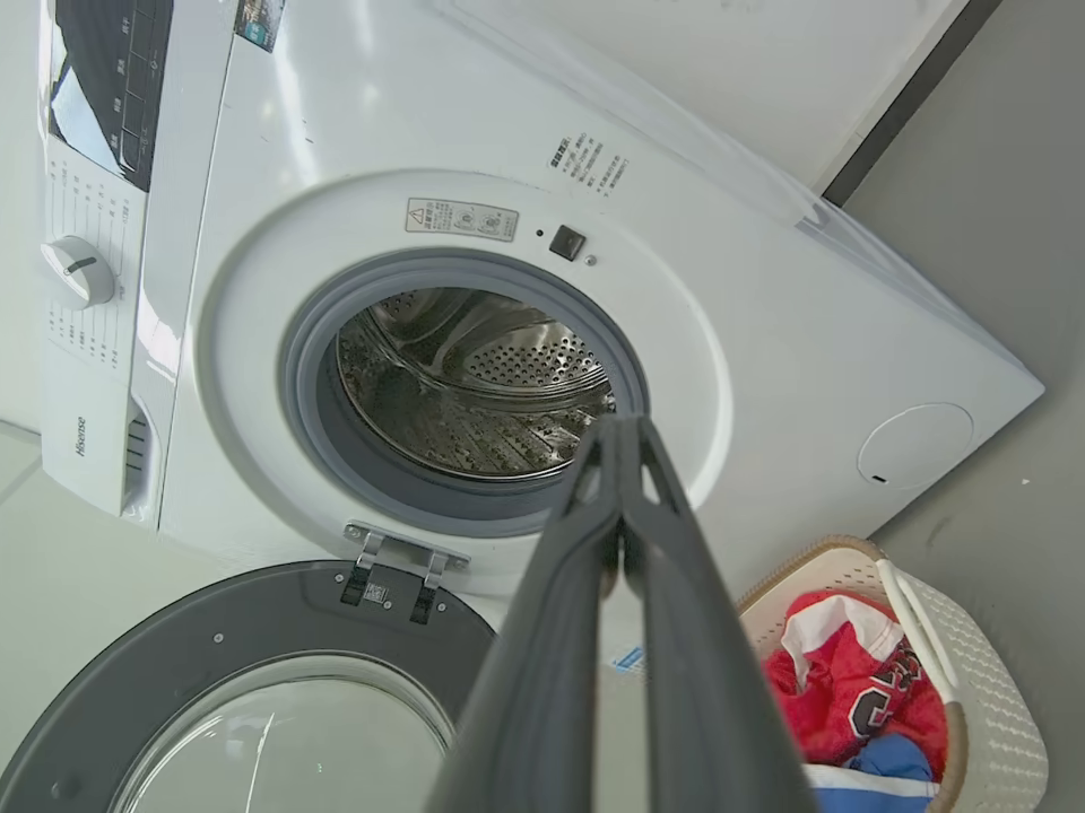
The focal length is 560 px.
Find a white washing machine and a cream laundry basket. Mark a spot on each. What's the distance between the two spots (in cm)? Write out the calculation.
White washing machine: at (417, 250), depth ≈ 43.7 cm
Cream laundry basket: at (995, 777), depth ≈ 36.4 cm
Difference across the image ≈ 56.1 cm
Depth difference = 43.7 - 36.4 = 7.3 cm
Total distance = √(difference across the image² + depth difference²) = √(56.1² + 7.3²) = 56.6 cm
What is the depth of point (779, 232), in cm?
41.3
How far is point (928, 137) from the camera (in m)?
0.860
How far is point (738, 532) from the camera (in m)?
0.611
